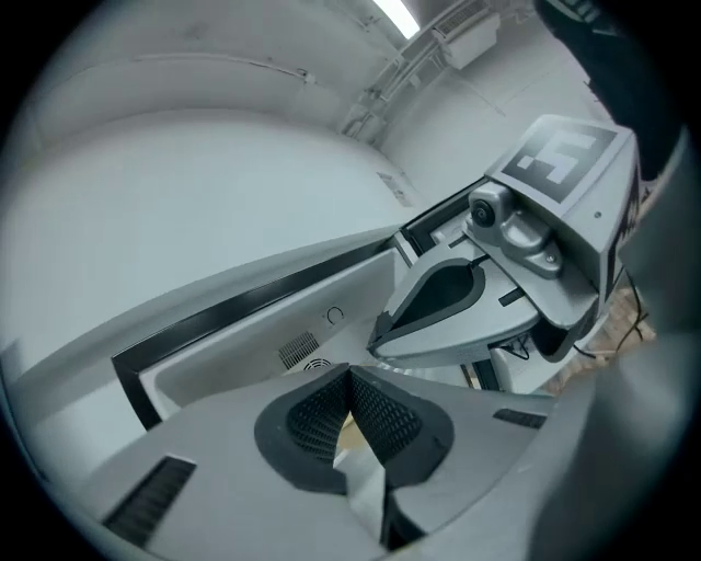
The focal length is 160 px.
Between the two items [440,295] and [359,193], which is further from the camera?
[359,193]

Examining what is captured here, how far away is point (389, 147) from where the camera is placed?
2.185m

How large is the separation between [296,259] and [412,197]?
1889 millimetres

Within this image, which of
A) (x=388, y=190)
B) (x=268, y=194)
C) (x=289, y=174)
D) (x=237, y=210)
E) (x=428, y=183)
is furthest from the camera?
(x=428, y=183)

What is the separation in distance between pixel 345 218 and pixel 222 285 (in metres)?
0.788

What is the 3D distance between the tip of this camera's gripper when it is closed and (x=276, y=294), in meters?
0.097

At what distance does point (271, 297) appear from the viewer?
5.77 inches

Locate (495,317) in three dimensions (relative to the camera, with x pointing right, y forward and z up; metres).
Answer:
(0.069, 0.063, -0.018)

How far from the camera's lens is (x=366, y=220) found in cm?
115.6

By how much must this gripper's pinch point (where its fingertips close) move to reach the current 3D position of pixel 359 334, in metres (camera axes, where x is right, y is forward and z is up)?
(0.017, 0.312, -0.091)

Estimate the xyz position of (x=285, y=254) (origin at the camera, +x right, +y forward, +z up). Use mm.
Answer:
(-297, 721, 116)

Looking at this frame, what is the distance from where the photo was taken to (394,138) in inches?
81.02

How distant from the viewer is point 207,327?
10.7cm

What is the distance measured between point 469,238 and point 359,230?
100.8 cm

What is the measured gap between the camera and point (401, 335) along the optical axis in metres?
0.098

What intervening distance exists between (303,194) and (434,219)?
877 mm

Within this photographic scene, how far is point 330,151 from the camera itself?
4.391 feet

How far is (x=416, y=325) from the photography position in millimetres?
95

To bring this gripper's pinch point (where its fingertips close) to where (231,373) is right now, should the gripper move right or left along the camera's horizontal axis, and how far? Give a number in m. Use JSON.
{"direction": "left", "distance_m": 0.224}

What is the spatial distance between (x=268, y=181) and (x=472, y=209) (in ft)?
3.366

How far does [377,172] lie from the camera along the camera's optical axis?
1717 mm

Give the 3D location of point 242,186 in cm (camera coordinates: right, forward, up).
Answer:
(-54.5, 68.3, 47.3)

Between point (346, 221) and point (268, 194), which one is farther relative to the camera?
point (346, 221)

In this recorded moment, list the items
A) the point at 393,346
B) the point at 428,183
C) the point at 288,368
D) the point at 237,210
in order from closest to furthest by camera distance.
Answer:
1. the point at 393,346
2. the point at 288,368
3. the point at 237,210
4. the point at 428,183

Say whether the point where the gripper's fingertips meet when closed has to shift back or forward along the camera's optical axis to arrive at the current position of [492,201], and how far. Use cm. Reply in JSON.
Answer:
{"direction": "back", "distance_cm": 4.2}

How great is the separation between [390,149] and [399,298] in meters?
3.006

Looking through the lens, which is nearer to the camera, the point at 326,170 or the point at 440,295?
the point at 440,295
